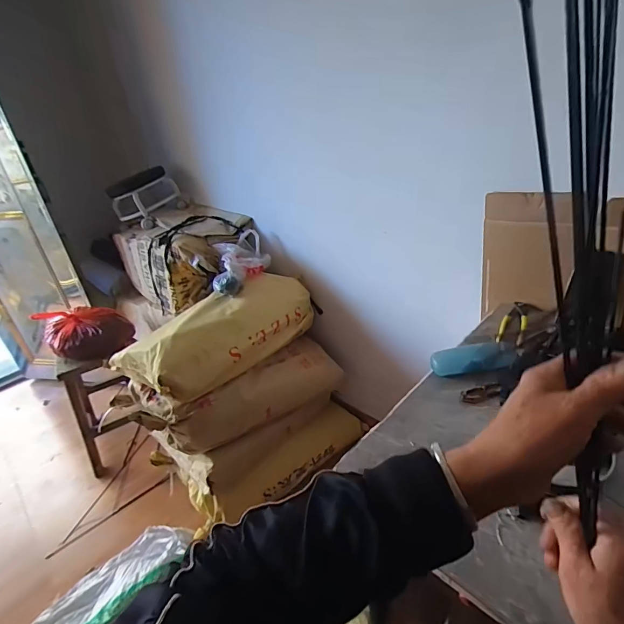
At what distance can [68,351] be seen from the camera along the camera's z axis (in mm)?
1422

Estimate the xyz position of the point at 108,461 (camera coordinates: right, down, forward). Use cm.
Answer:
(-97.4, 71.6, 180.0)

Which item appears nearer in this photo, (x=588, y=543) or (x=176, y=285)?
(x=588, y=543)

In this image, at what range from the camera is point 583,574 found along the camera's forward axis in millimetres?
294

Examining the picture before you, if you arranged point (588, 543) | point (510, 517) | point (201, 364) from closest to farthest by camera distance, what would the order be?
point (588, 543) < point (510, 517) < point (201, 364)

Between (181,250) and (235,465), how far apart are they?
2.617 ft

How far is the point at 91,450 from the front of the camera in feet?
5.335

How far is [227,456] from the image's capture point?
48.30 inches

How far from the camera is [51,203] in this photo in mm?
1865

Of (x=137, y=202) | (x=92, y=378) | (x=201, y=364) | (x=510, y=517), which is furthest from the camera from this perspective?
(x=92, y=378)

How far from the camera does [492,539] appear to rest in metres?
0.435

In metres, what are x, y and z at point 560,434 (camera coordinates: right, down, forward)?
(0.161, 0.079, 0.243)

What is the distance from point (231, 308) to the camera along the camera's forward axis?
4.162 ft

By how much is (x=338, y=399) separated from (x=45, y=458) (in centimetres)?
143.1

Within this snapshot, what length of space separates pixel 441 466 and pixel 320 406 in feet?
4.170

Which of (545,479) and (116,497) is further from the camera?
(116,497)

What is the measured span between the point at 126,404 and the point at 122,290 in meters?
1.098

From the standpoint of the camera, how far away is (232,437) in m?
1.219

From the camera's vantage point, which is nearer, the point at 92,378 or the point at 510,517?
the point at 510,517

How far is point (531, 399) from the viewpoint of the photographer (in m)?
0.262

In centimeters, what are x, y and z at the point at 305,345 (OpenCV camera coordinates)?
(-2.6, 13.0, 147.5)

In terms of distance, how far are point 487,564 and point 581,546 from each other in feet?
0.456

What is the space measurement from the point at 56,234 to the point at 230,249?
122.8cm
